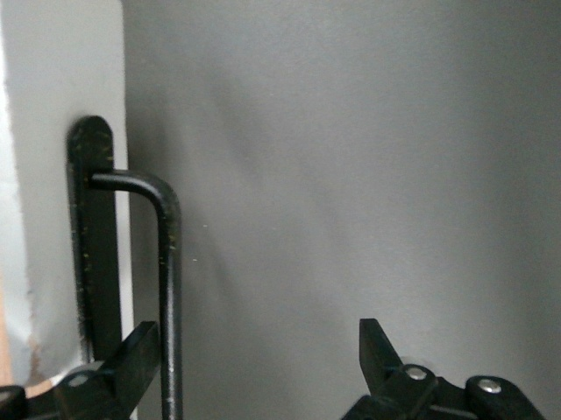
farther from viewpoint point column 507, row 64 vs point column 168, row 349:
Point column 507, row 64
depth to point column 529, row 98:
26.1 centimeters
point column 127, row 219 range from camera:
16.1 centimeters
